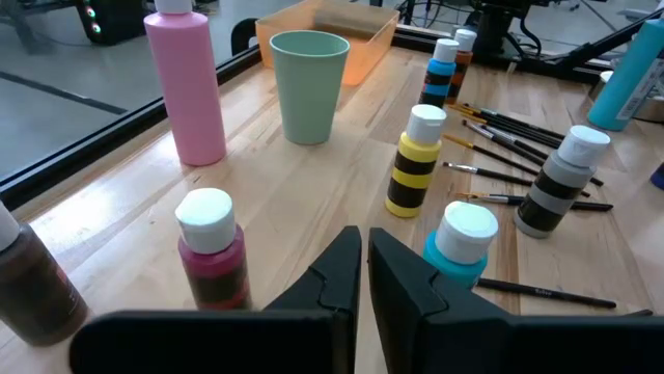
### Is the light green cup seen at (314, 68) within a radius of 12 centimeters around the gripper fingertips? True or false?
False.

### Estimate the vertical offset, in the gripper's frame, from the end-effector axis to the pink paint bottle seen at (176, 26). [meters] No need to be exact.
Shift 0.09 meters up.

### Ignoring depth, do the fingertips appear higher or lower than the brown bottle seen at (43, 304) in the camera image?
In the camera image, the fingertips appear higher than the brown bottle seen at (43, 304).

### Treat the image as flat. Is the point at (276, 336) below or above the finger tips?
In the image, the point at (276, 336) is below the finger tips.

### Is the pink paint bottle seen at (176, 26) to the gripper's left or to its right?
Hmm, left.

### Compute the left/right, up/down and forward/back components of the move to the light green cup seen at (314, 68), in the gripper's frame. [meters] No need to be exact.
The gripper should go 0.03 meters left, 0.06 meters up and 0.25 meters forward.

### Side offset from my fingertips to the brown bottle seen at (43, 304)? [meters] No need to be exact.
Something like 0.18 meters left.

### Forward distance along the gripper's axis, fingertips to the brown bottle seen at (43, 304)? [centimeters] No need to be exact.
About 6 centimeters, forward only.

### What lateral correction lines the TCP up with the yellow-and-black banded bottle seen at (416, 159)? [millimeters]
About 56 millimeters right, I think.

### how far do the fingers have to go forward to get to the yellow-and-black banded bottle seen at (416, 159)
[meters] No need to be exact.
Around 0.17 meters forward.

